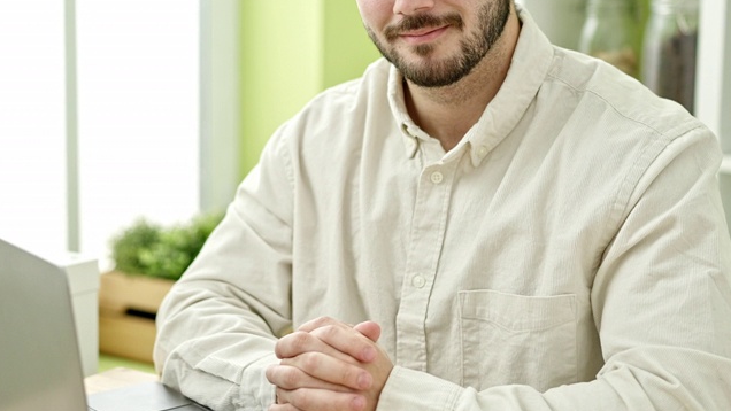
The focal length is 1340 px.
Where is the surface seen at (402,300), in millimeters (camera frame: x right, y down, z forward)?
(40, 103, 1468)

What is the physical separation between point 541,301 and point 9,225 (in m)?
1.39

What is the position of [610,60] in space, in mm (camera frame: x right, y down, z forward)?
(472, -280, 2598)

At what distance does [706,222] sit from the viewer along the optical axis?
1.30 meters

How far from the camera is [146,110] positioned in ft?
8.95

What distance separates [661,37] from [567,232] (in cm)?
128

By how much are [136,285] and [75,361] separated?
1570mm

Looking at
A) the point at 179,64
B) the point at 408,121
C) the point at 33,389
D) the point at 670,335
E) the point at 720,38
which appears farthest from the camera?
the point at 179,64

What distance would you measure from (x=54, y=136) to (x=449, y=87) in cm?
126

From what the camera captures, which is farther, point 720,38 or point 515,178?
point 720,38

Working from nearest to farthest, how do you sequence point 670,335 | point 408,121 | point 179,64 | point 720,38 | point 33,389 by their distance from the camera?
point 33,389 < point 670,335 < point 408,121 < point 720,38 < point 179,64

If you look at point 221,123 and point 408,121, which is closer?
point 408,121

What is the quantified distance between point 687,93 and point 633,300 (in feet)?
4.38

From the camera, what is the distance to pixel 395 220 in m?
1.50

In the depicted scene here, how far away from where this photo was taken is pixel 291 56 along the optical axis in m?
2.81

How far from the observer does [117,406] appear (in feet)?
4.35

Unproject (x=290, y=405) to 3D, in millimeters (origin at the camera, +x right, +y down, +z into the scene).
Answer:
(-69, 183, 1233)

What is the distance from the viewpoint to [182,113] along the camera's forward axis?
2.82 meters

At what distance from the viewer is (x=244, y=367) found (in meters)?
1.33

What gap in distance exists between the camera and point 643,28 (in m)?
2.77

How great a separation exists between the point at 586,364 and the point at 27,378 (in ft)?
1.98

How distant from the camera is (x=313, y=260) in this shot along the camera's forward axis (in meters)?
1.56

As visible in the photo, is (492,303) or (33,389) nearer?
(33,389)
